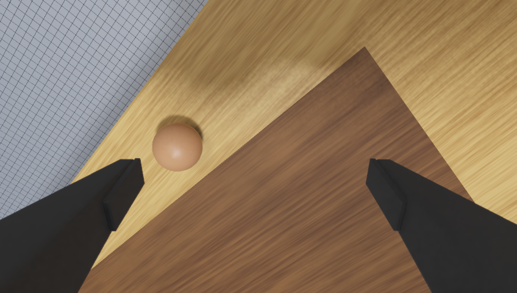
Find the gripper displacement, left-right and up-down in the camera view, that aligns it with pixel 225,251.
3.3 cm left and 18.2 cm down, then it's aligned.
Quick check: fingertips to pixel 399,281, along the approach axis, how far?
It's 14.8 cm.
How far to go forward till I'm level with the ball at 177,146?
Estimated 10.8 cm.
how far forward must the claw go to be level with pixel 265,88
Pixel 265,88: 14.5 cm.
